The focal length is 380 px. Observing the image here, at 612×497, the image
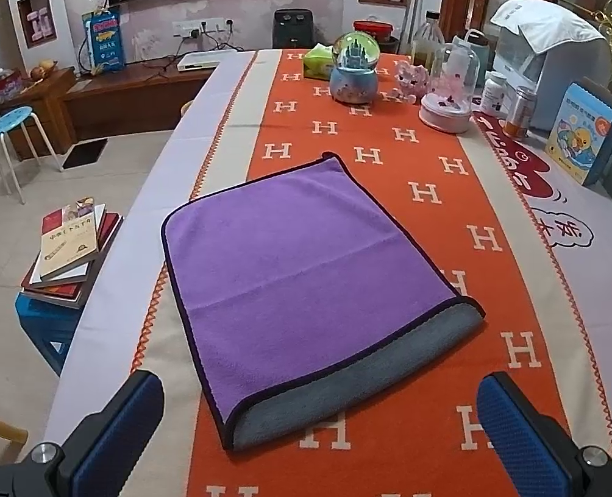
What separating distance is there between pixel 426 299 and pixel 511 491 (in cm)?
22.8

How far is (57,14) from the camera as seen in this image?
68.00 inches

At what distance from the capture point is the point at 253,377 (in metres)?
0.336

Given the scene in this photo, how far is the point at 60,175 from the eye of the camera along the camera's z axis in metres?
1.891

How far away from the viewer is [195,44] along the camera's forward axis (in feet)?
6.849

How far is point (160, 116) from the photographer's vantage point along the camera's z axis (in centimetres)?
206.6

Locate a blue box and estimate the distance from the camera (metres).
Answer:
(584,130), 0.549 metres

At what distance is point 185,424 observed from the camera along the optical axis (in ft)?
1.006

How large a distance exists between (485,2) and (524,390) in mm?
1517

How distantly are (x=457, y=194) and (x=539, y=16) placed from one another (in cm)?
50.6

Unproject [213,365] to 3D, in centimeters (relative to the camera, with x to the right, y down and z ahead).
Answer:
(-9.1, 11.3, 34.4)

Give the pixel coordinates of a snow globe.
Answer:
(355, 69)

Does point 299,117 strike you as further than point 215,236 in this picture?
Yes

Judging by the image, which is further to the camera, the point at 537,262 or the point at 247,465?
the point at 537,262

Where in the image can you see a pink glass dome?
[450, 100]

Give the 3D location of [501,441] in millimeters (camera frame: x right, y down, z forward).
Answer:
(56, 54, 86)

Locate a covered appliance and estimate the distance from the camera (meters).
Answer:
(556,57), 0.576 meters

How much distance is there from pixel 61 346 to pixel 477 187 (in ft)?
3.350

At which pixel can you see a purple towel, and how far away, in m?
(300, 276), 0.422 m

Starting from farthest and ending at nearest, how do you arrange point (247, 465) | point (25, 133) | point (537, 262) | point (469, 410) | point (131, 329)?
point (25, 133) → point (537, 262) → point (131, 329) → point (469, 410) → point (247, 465)

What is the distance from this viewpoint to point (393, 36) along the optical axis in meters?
1.942

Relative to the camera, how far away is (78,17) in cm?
181.7
